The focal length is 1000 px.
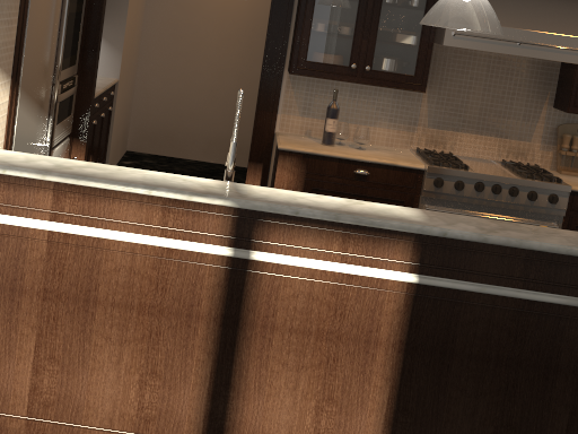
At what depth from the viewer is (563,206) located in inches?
254

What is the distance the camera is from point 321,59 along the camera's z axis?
654 cm

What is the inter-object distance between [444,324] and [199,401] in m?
0.95

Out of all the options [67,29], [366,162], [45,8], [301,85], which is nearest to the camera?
[45,8]

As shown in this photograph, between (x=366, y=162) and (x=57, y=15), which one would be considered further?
(x=366, y=162)

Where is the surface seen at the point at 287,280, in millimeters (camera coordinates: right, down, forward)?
(-9, 232, 3737)

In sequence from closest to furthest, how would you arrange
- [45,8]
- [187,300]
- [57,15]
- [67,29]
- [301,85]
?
1. [187,300]
2. [45,8]
3. [57,15]
4. [67,29]
5. [301,85]

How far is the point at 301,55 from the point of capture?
653 centimetres

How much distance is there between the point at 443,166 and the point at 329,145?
2.44 feet

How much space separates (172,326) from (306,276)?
0.53m

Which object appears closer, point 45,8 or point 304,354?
point 304,354

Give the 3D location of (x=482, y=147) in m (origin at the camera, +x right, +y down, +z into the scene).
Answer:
(1.33, -0.49, 7.02)

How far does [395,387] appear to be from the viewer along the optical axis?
3844mm

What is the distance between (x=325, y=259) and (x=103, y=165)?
0.94 m

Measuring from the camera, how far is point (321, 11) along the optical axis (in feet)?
21.2

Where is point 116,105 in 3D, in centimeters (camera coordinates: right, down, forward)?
(-156, -100, 890)

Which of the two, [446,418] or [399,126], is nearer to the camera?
[446,418]

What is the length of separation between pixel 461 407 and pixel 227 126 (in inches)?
272

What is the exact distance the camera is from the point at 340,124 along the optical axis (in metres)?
6.69

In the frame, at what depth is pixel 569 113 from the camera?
22.9 feet

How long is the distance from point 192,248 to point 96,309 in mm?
435

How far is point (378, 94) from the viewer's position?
6.90 metres

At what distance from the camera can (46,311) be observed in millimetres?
3726
